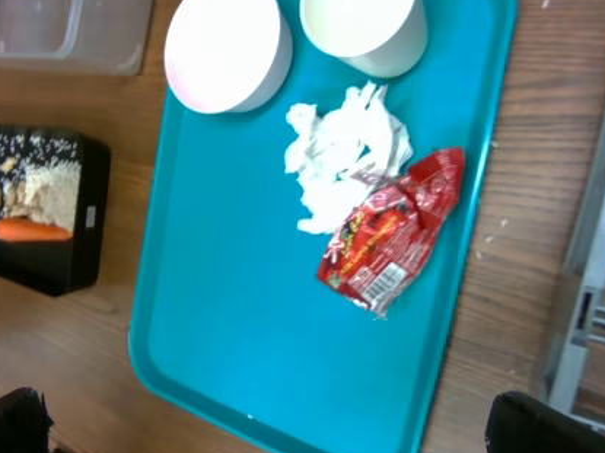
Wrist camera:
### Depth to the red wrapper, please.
roughly 34.2 centimetres

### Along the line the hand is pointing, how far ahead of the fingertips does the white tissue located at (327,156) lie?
roughly 28.9 centimetres

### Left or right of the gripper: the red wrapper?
right

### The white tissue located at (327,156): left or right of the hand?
right

